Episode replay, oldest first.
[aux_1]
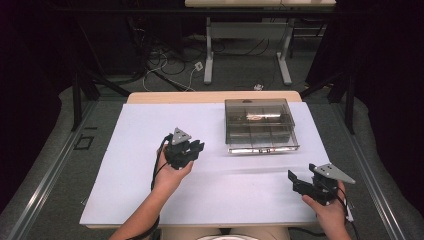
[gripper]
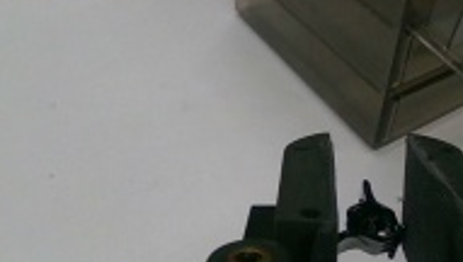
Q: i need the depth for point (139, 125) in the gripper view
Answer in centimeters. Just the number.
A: 27.2
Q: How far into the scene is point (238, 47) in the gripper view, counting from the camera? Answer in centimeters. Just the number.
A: 31.1
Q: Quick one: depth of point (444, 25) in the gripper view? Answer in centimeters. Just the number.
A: 18.4
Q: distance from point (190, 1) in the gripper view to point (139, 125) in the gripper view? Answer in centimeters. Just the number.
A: 10.7
